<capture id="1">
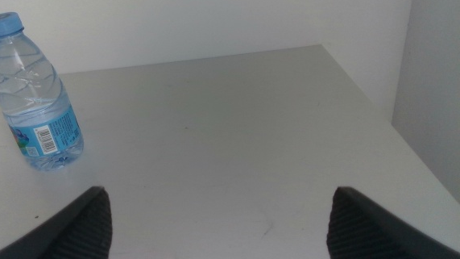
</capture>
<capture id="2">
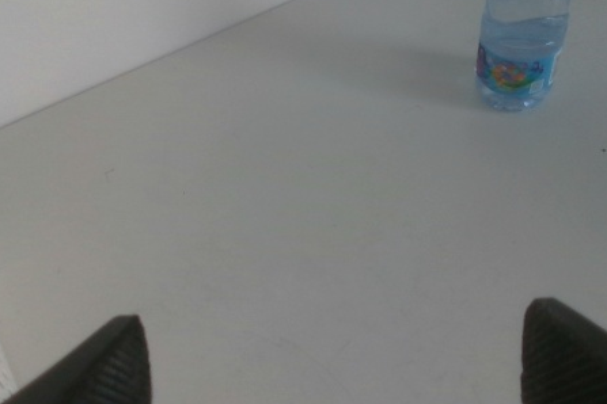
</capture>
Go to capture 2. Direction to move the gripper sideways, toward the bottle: right.
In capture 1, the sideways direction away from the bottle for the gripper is right.
